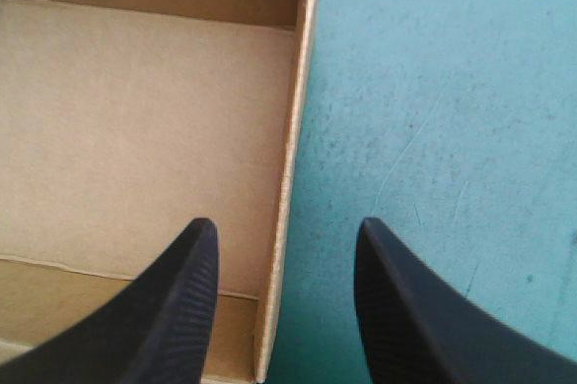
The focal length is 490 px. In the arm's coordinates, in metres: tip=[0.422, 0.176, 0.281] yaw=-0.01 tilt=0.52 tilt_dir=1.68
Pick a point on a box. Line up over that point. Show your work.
Box: at (111, 108)
Spot straight below the gripper: (298, 222)
Gap right in the picture ≈ -0.124 m
Gap up in the picture ≈ 0.072 m
Picture right, in the arm's axes = (cos(yaw), sin(yaw)) = (cos(-0.01), sin(-0.01)) = (1.000, -0.010)
Picture up, in the arm's axes = (-sin(yaw), cos(yaw)) = (0.010, 1.000)
Move = gap right × picture right + gap up × picture up = -0.124 × (1.000, -0.010) + 0.072 × (0.010, 1.000) = (-0.123, 0.073) m
Goal = tip + move = (0.422, 0.176) + (-0.123, 0.073) = (0.299, 0.249) m
Distance to move = √((-0.123)² + 0.073²) = 0.143 m
Lined up before the move (within 0.02 m)? 0.143 ≥ 0.02, so no
